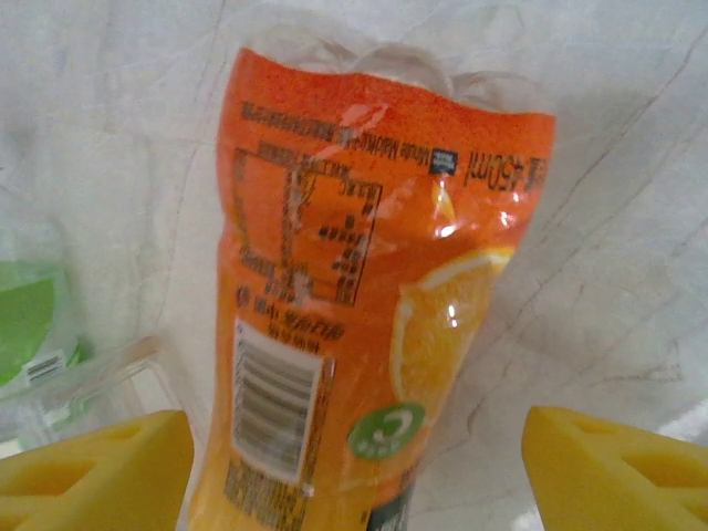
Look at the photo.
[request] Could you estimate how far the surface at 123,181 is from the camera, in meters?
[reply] 0.173 meters
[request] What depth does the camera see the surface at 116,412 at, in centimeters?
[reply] 21.5 centimeters
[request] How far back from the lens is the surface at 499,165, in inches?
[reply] 2.5 inches
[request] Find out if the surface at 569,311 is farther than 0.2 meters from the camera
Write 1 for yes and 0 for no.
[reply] 0
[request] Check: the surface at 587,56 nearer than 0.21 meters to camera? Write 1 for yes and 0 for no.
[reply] 1
